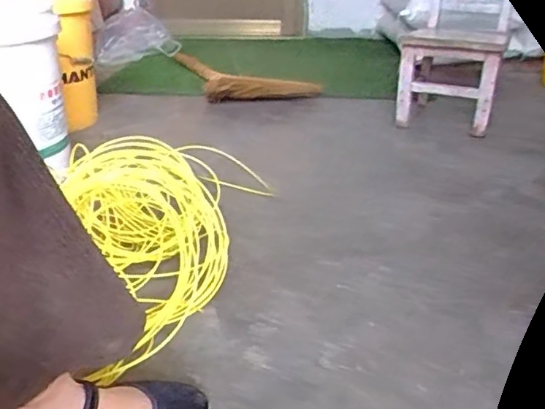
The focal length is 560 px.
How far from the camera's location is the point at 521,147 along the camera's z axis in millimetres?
1540

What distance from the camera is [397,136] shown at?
1.570m

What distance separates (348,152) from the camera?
1489mm

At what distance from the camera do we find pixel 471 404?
2.174 ft

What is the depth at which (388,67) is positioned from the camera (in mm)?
2467

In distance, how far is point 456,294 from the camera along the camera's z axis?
0.881 metres

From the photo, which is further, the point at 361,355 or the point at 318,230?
the point at 318,230

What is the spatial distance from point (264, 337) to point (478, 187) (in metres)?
0.714

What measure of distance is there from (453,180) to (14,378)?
106.3cm

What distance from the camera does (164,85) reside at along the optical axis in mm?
2250

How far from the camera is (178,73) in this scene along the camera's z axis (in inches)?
87.37

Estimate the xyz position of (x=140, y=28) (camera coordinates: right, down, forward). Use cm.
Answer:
(-53.0, -70.9, 225.0)

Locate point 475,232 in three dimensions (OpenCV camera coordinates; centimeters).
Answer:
(38.8, 5.4, 107.2)

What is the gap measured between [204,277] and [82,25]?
899mm

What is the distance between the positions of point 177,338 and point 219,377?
0.097 meters

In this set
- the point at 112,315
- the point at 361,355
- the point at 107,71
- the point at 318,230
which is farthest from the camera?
the point at 107,71

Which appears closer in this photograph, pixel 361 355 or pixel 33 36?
pixel 361 355

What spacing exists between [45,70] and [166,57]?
113.7 centimetres

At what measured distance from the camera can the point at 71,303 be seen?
441mm

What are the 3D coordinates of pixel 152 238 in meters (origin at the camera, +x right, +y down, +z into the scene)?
(-0.191, 0.054, 0.892)

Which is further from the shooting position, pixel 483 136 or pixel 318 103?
pixel 318 103

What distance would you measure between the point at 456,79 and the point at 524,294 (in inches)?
40.37

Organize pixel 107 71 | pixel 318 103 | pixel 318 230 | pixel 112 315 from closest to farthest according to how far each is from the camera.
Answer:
pixel 112 315 → pixel 318 230 → pixel 318 103 → pixel 107 71
